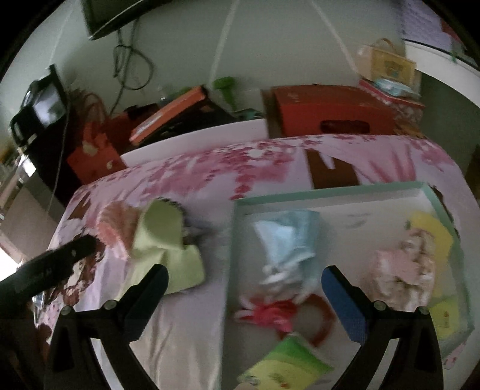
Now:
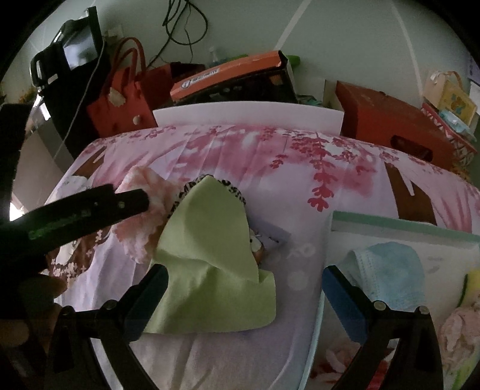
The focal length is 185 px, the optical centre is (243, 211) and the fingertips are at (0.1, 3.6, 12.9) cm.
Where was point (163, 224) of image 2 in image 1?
[135, 234]
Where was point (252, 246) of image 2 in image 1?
[183, 234]
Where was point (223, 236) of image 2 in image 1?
[165, 231]
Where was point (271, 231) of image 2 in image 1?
[200, 224]
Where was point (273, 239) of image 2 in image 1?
[199, 228]
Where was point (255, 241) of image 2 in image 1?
[186, 231]
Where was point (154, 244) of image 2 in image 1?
[131, 247]
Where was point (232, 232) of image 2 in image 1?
[172, 228]
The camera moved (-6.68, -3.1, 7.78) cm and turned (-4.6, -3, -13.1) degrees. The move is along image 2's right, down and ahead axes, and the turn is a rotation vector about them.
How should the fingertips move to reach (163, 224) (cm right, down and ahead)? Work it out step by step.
Same point in image 1: (135, 234)
Lens distortion: too large to triangulate
Depth by eye ≈ 14.9 cm
Right of the camera ≈ -6.8 cm
Down from the camera ≈ 1.1 cm
Offset = (right, down, depth) − fingertips = (-6.8, 1.1, 14.9) − (0.1, 3.6, 12.9) = (-6.9, -2.5, 2.0) cm
Would the fingertips close on that exact spot? no
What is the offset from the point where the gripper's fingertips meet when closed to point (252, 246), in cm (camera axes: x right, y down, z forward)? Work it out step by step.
Same point in image 1: (183, 234)
Lens distortion: too large to triangulate
Depth by eye ≈ 13.3 cm
Right of the camera = (x − centre x) × depth ÷ focal length = (252 − 243) × 13.3 ÷ 185 = 0.6 cm
Down from the camera = (y − centre y) × depth ÷ focal length = (246 − 211) × 13.3 ÷ 185 = 2.5 cm
Offset = (right, down, depth) − fingertips = (0.6, 2.5, 13.3) − (0.1, 3.6, 12.9) = (0.5, -1.1, 0.4) cm
Would the fingertips close on that exact spot? maybe
